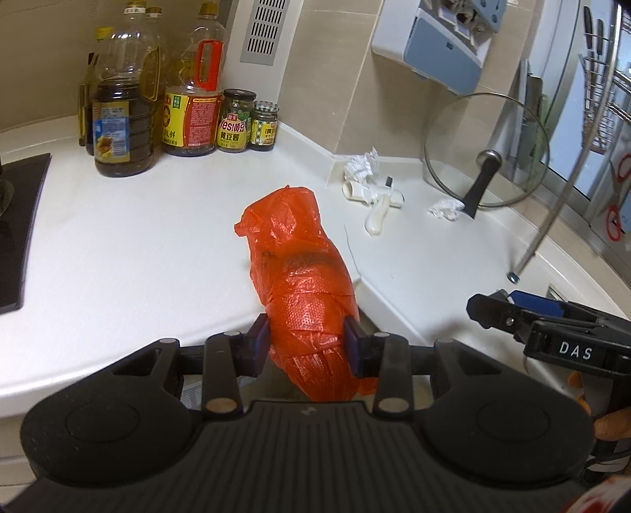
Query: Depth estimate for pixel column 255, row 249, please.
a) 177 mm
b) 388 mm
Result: a) 177 mm
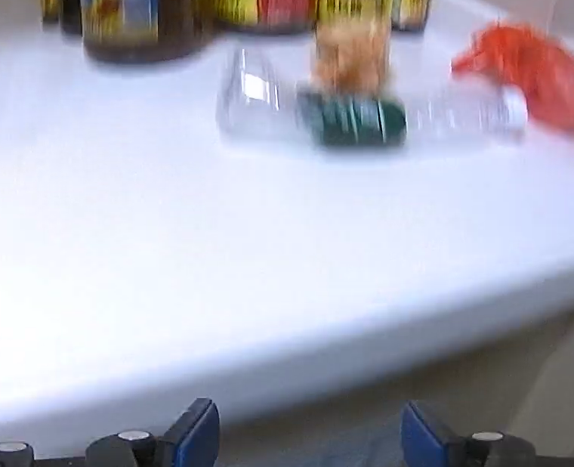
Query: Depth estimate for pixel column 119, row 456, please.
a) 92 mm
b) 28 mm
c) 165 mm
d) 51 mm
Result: a) 92 mm
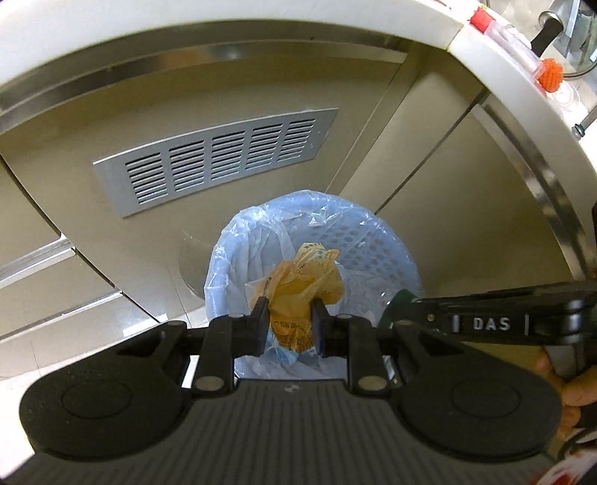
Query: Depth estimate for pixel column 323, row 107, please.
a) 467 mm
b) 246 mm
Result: b) 246 mm
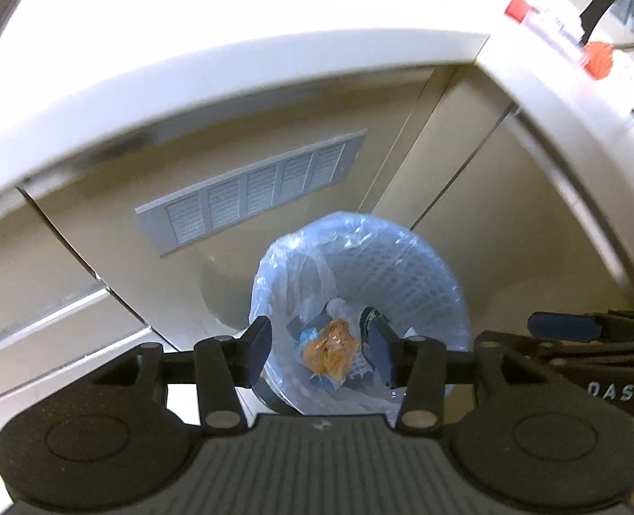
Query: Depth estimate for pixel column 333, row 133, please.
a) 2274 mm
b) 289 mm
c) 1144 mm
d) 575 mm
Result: b) 289 mm
